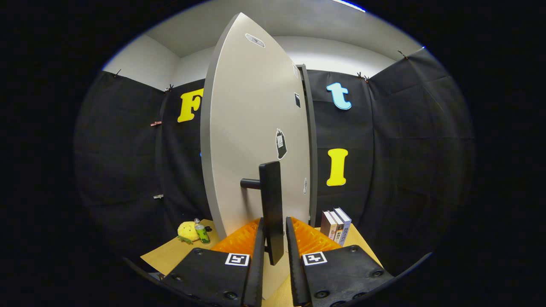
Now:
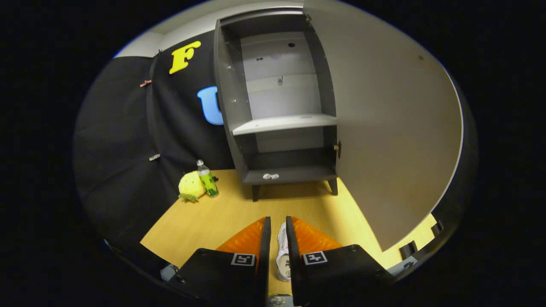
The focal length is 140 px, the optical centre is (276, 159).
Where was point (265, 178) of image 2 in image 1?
hidden
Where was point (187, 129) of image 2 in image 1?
[189, 181]
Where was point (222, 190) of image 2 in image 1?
[212, 240]
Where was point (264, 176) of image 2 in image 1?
hidden
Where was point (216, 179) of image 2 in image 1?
[209, 229]
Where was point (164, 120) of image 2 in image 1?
[169, 166]
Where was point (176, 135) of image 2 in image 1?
[179, 183]
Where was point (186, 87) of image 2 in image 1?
[190, 141]
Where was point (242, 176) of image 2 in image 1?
hidden
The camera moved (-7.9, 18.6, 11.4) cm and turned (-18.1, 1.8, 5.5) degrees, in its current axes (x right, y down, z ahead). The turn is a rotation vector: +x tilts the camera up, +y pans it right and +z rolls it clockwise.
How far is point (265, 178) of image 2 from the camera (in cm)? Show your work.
Same point in image 1: hidden, so can't triangulate
Depth by eye ≈ 47.0 cm
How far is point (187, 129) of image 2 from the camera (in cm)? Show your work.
Same point in image 1: (189, 181)
Lens distortion: too large to triangulate
Depth by eye ≈ 73.8 cm
